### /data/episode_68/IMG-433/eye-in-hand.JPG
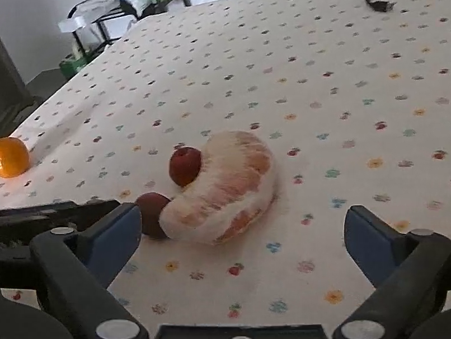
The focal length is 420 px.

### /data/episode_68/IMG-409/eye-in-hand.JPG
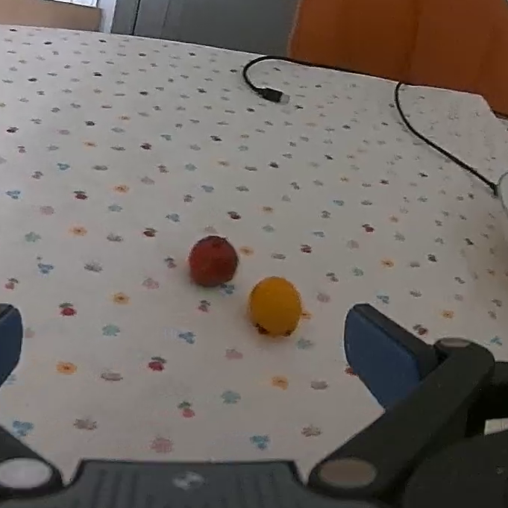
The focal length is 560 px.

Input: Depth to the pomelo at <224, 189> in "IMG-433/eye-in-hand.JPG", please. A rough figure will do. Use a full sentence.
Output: The camera sees the pomelo at <224, 189> in "IMG-433/eye-in-hand.JPG" at a depth of 21 centimeters.
